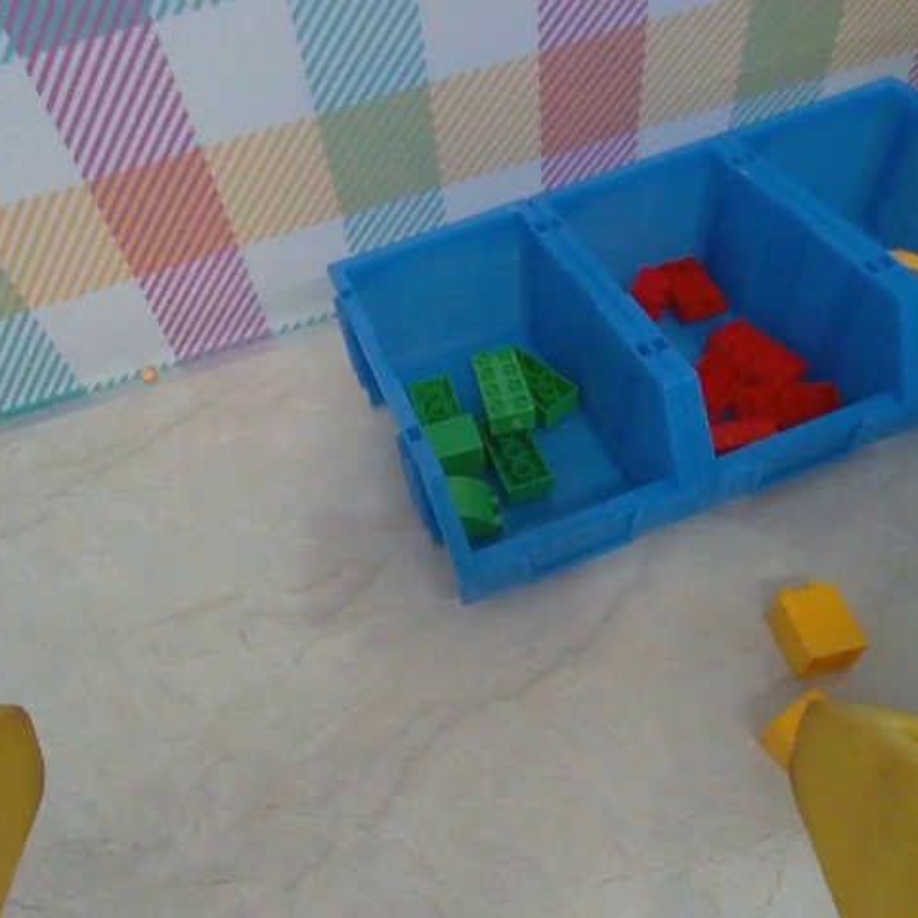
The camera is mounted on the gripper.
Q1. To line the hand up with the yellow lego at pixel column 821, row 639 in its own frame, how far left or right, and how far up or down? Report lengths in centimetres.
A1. right 22.0 cm; down 18.7 cm

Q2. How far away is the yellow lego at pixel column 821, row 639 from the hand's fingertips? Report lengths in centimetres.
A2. 37.9 cm

